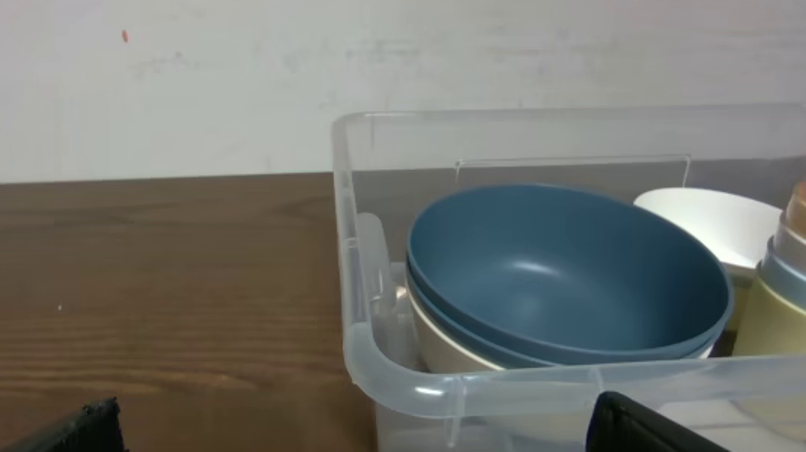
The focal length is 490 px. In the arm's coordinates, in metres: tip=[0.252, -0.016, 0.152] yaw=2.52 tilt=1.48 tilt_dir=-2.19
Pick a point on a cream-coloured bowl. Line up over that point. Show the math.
Cream-coloured bowl: at (441, 346)
Where the gripper would land: below the picture
Gap right in the picture: about 0.051 m
Gap up in the picture: about 0.126 m
Picture right, in the arm's axes = (cos(yaw), sin(yaw)) = (cos(2.52), sin(2.52)) = (-0.813, 0.582)
Picture up, in the arm's axes = (-sin(yaw), cos(yaw)) = (-0.582, -0.813)
Move = gap right * picture right + gap up * picture up = 0.051 * (-0.813, 0.582) + 0.126 * (-0.582, -0.813) = (-0.115, -0.073) m
New position = tip + move = (0.252, -0.016) + (-0.115, -0.073) = (0.137, -0.089) m
Distance to move = sqrt((-0.115)^2 + (-0.073)^2) = 0.136 m
Lined up already (within 0.02 m)? 0.136 >= 0.02, so no
